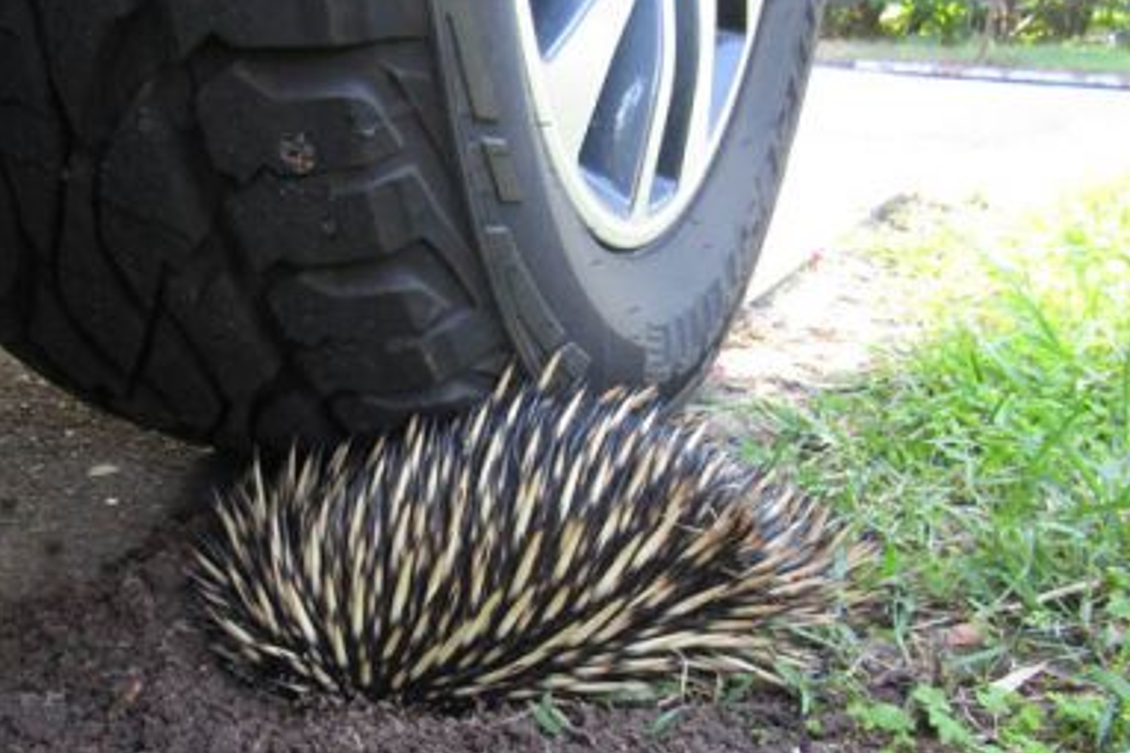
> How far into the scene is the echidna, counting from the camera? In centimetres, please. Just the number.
107.2
